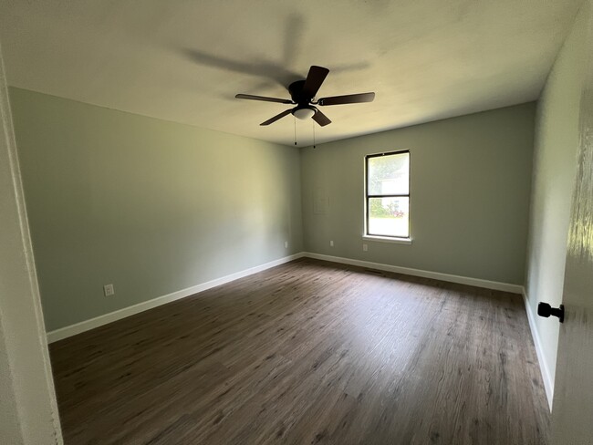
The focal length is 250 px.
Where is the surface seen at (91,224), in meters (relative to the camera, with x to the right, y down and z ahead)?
(-2.24, 0.02, 2.76)

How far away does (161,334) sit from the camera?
262cm

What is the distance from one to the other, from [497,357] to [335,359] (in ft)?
4.46

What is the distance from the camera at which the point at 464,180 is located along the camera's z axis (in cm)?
356

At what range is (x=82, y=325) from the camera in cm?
270

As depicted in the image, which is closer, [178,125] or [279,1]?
[279,1]

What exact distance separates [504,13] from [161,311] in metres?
4.13

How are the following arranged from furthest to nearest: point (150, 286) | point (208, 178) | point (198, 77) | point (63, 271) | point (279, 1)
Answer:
point (208, 178)
point (150, 286)
point (63, 271)
point (198, 77)
point (279, 1)

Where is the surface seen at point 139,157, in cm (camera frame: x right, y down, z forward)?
(-194, -81, 311)

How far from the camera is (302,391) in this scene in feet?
5.94

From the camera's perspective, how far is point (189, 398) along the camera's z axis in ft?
5.85

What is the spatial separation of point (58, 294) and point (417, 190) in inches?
187

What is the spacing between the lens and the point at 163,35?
1658 mm

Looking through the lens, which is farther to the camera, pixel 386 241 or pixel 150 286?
pixel 386 241

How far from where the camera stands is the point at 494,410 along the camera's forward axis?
1.61m

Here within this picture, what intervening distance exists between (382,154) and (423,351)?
3185 mm

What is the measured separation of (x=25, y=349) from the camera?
382 mm

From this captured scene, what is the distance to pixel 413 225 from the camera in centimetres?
409

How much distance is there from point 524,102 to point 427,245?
7.08 feet

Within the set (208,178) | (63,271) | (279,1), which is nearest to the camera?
(279,1)

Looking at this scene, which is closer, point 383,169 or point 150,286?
point 150,286

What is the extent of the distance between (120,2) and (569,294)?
242cm

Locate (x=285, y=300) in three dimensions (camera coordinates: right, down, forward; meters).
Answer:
(-0.15, 1.04, 3.34)
